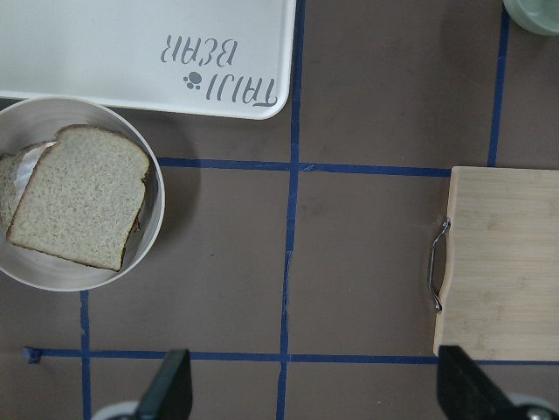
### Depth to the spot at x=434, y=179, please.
approx. 48.4 cm

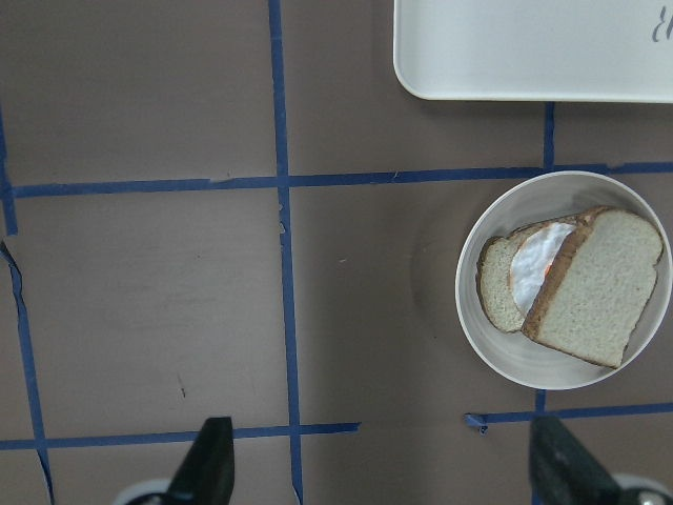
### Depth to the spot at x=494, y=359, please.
approx. 44.8 cm

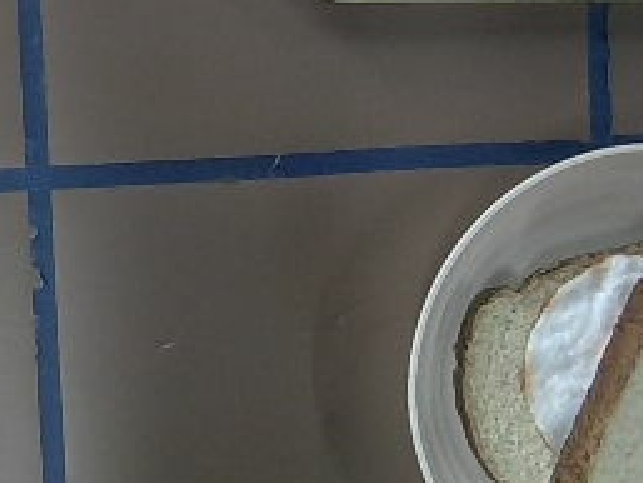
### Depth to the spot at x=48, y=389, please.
approx. 48.1 cm

